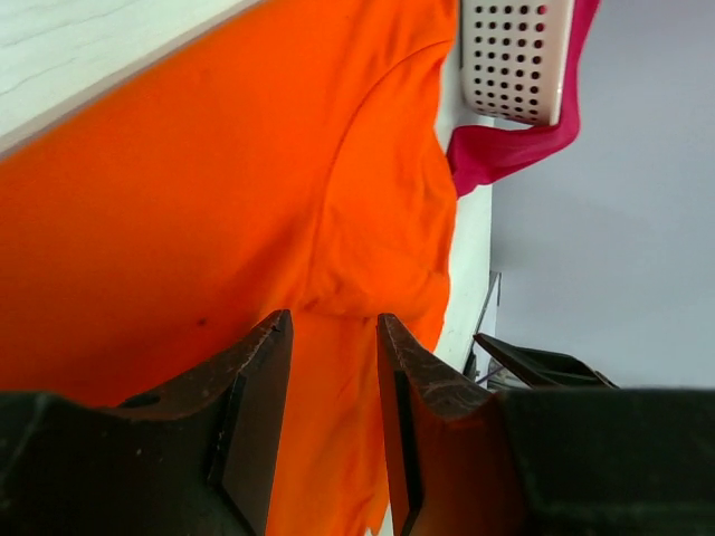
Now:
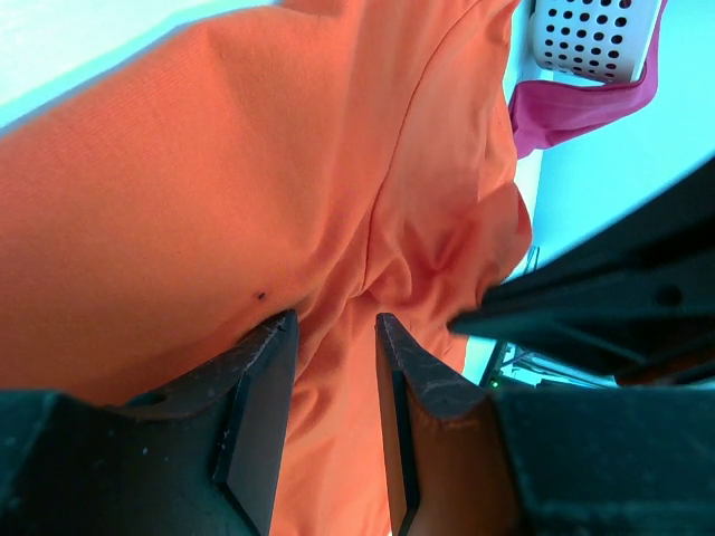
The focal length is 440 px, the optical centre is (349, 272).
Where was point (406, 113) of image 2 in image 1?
[336, 173]
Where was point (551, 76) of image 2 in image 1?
[487, 122]
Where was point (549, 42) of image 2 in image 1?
[478, 92]
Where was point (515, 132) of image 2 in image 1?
[454, 172]
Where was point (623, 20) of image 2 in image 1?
[537, 74]
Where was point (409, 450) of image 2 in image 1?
on the gripper
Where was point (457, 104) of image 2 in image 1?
[388, 158]
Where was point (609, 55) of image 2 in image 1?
[530, 102]
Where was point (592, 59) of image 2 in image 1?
[516, 106]
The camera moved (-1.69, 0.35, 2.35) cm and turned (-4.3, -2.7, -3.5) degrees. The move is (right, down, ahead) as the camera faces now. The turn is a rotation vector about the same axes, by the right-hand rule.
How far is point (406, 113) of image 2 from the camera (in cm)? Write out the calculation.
Match in image 1: (336, 173)
Lens distortion: small
Corrected for the turn = (336, 173) rotated by (4.3, 2.7, 3.5) degrees = (364, 138)
Shift in x = 364 - 406 = -42 px
Pixels from centre = 364 - 349 = 15 px
Depth = (focal length × move right - pixels from centre × move ahead) / shift = (440 × (-1.69) - 15 × 2.35) / (-42) = (-743.6 - 35.25) / (-42) = -778.85 / (-42) = 18.5 cm
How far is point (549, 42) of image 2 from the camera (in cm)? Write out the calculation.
Match in image 1: (478, 92)
Lens distortion: small
Corrected for the turn = (478, 92) rotated by (4.3, 2.7, 3.5) degrees = (518, 58)
Shift in x = 518 - 549 = -31 px
Pixels from centre = 518 - 349 = 169 px
Depth = (focal length × move right - pixels from centre × move ahead) / shift = (440 × (-1.69) - 169 × 2.35) / (-31) = (-743.6 - 397.15) / (-31) = -1140.75 / (-31) = 36.8 cm
